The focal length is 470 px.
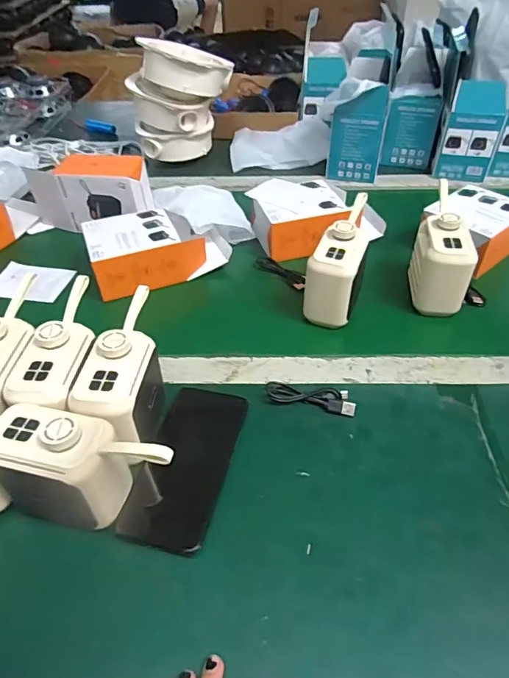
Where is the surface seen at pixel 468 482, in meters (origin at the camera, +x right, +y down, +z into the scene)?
(0.178, 0.119, 0.386)

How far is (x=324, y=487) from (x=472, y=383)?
202 mm

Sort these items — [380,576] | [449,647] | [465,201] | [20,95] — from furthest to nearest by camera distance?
[20,95] > [465,201] > [380,576] > [449,647]

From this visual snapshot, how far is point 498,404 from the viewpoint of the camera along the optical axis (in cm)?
45.9

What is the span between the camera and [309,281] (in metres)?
0.522

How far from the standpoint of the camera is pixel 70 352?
396 millimetres

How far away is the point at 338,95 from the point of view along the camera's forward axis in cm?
71.9

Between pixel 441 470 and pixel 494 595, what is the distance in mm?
96

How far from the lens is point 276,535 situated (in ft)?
1.196

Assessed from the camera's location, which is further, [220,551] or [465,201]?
[465,201]

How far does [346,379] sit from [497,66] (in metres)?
0.564

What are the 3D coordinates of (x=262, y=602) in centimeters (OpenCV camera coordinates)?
(0.6, 18.7, 33.0)

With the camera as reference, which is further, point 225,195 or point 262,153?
point 262,153

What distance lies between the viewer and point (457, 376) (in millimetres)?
483

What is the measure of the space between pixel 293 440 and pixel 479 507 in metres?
0.160

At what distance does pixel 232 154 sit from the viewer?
33.04 inches

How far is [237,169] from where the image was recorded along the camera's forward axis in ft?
2.767

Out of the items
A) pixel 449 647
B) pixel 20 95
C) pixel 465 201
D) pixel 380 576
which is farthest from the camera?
pixel 20 95

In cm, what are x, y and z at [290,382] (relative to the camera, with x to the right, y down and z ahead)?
(3.7, 4.4, 48.0)

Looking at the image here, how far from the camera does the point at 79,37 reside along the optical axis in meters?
1.845

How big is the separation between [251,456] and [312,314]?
0.650ft

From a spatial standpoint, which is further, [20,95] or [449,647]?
[20,95]

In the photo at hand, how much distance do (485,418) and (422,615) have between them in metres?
0.206
